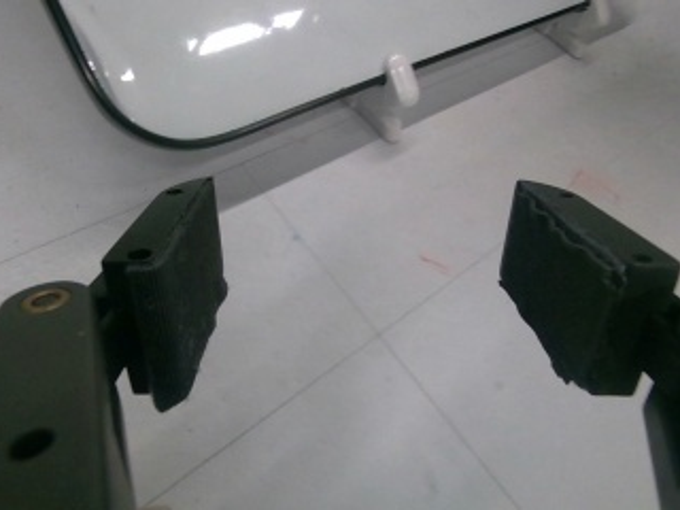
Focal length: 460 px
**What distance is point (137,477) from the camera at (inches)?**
5.0in

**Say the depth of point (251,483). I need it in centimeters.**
13.4cm

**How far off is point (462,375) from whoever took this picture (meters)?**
0.167m

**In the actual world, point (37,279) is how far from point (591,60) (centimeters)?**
33.7cm

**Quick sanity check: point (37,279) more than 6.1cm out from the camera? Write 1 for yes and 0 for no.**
1

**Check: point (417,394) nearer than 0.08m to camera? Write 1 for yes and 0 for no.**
0

